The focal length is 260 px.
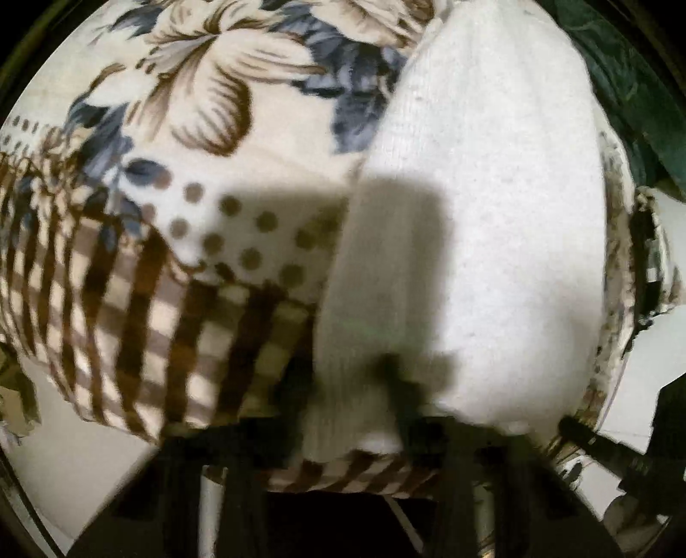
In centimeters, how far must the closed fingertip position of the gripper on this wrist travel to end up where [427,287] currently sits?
5.5

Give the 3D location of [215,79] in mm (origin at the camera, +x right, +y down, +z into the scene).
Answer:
(-50, -81, 68)

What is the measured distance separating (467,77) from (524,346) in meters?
0.143

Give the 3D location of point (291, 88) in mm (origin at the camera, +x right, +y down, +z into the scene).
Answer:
(-21, -77, 78)

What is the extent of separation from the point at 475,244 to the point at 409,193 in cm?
3.8

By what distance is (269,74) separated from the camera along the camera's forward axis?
7.4 cm

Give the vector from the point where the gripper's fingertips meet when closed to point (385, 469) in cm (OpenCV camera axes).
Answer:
(2.6, 8.0, 0.9)

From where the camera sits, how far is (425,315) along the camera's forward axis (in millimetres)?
107

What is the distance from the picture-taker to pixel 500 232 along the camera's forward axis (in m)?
0.106

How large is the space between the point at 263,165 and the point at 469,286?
3.84 inches

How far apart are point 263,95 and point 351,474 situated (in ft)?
0.644

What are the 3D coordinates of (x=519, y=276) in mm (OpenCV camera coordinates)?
(88, -7, 113)

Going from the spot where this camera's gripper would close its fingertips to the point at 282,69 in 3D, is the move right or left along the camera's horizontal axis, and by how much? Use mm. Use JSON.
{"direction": "left", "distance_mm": 25}

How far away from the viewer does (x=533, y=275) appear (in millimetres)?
114

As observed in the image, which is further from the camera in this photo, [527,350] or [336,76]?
[527,350]

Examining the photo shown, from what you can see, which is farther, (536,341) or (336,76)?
(536,341)

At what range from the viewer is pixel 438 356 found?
113 millimetres

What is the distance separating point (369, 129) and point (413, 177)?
0.026 metres

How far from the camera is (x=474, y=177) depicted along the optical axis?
0.319ft

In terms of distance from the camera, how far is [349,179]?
0.301ft

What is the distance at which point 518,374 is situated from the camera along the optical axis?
123 mm

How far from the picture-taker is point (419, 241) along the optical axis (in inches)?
3.96

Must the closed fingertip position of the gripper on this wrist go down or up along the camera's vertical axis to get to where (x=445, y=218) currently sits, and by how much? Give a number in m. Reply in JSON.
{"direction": "up", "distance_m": 0.064}

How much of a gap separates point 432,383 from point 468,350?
0.024 meters
